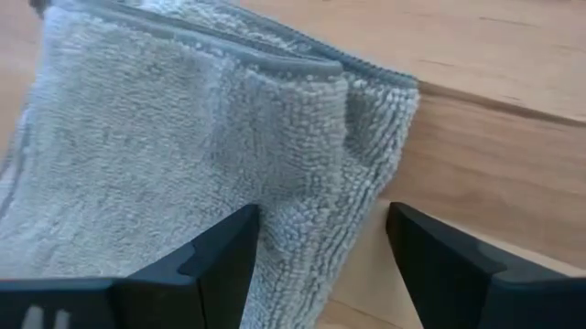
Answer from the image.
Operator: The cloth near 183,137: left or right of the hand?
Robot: left
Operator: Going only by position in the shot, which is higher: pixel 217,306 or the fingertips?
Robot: the fingertips
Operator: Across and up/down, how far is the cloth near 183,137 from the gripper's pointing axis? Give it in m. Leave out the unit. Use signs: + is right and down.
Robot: (-0.055, -0.026)
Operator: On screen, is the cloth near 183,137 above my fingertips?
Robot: yes
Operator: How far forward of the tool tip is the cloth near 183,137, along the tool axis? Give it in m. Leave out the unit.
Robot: 0.016
